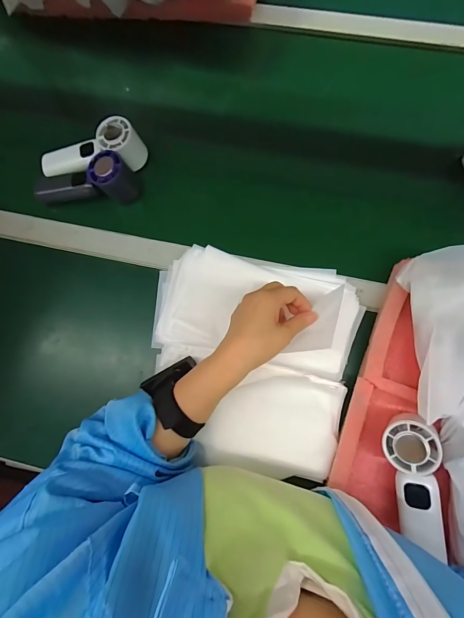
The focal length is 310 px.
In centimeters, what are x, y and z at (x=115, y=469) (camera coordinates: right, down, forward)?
(-11.0, 15.1, 29.4)

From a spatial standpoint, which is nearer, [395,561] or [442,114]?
[395,561]

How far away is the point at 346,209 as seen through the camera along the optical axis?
62.2cm

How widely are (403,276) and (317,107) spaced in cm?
38.5

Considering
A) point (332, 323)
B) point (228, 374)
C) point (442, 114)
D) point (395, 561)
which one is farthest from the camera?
point (442, 114)

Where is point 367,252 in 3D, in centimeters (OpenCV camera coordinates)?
(26.9, -11.2, 61.8)

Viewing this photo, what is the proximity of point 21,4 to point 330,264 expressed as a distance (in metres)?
0.712

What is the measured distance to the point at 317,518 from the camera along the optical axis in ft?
0.879

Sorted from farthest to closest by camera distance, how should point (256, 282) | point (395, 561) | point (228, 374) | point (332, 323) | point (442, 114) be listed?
point (442, 114)
point (256, 282)
point (332, 323)
point (228, 374)
point (395, 561)

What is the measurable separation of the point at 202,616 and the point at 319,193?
2.094 ft

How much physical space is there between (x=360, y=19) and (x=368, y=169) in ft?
0.744

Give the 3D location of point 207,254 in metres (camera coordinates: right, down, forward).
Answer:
(-0.034, -0.076, 0.435)

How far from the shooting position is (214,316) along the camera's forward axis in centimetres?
42.7

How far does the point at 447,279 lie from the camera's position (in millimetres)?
352

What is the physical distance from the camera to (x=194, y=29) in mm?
539

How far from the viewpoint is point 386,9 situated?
63.6 cm

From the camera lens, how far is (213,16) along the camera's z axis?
511mm

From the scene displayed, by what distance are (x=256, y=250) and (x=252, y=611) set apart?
561mm

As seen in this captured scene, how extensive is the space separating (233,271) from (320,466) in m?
0.269

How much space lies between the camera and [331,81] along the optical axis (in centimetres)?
55.3

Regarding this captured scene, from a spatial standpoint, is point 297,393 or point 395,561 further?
point 297,393

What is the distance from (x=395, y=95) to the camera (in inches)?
20.81

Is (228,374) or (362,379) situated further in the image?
(362,379)
